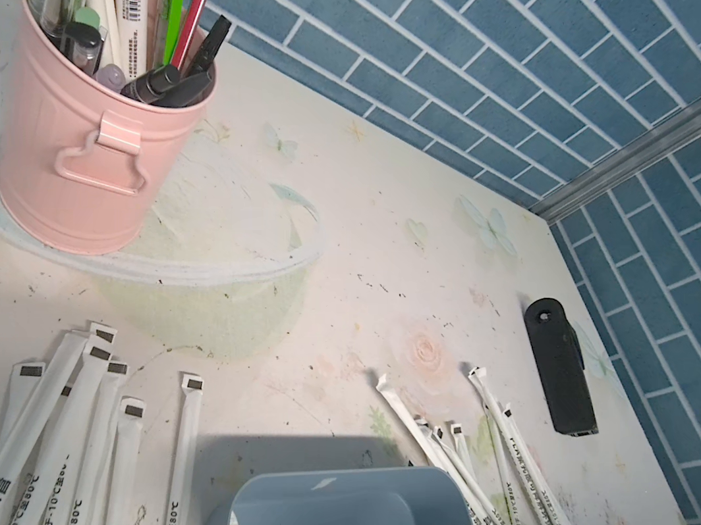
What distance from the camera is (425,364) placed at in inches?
17.28

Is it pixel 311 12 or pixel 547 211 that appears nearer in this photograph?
pixel 311 12

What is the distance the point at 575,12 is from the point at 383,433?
52.2 centimetres

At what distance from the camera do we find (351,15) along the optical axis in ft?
1.733

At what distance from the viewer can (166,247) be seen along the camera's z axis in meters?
0.292

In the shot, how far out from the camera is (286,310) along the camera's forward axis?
1.134ft

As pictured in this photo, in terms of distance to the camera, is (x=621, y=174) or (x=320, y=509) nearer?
(x=320, y=509)

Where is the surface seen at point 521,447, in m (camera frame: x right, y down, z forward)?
(0.157, 0.169, 0.466)

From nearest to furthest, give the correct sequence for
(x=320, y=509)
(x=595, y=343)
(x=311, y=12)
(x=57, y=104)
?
(x=57, y=104)
(x=320, y=509)
(x=311, y=12)
(x=595, y=343)

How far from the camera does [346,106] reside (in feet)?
2.049

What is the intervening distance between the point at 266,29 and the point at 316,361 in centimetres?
36.7

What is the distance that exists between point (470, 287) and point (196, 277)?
37.4 centimetres

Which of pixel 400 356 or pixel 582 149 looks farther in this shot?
pixel 582 149

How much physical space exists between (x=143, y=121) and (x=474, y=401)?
395mm

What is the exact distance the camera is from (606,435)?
25.21 inches

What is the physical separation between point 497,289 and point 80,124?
1.810ft

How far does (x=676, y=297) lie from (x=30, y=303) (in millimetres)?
844

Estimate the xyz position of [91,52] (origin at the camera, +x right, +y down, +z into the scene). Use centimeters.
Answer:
(-10.0, -7.7, 15.8)

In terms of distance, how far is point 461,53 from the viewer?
611mm

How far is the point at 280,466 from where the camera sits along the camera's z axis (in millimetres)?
275

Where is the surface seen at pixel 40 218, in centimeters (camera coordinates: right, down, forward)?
(-17.4, -2.4, 21.9)

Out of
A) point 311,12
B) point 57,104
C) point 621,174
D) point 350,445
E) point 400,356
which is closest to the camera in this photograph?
point 57,104

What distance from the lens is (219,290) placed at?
30.7 centimetres
